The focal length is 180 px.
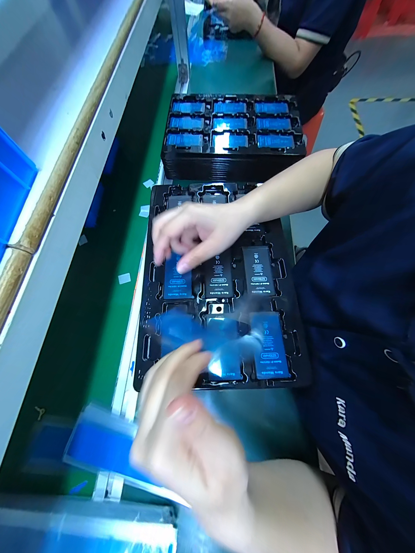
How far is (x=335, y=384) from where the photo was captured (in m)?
0.202

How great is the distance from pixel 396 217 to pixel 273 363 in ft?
0.676

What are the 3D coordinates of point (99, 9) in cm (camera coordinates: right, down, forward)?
(-27.8, -69.0, 47.2)

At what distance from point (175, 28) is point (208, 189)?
63.9 centimetres

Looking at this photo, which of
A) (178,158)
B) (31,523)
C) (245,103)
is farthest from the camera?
(245,103)

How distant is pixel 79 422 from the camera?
30.2 centimetres

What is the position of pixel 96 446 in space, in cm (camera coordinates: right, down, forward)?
(-17.5, 26.9, 28.9)

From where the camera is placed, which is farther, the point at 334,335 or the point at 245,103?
the point at 245,103

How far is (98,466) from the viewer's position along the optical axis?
28.2 cm

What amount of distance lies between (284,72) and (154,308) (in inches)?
40.04

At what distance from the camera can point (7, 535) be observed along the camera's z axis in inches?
9.45

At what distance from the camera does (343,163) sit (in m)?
0.253

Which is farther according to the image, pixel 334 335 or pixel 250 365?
pixel 250 365

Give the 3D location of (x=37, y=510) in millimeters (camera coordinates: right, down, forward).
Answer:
(-234, 322, 252)

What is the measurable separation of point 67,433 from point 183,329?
0.267m

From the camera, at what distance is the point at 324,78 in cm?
82.3

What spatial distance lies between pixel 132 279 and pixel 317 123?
1248 mm

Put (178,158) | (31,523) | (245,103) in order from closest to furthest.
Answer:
(31,523), (178,158), (245,103)

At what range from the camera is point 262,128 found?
0.442 meters

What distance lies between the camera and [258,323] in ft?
0.857

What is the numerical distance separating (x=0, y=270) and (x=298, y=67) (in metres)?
1.047

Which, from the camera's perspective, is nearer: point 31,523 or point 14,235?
point 14,235

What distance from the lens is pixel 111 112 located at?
0.271m
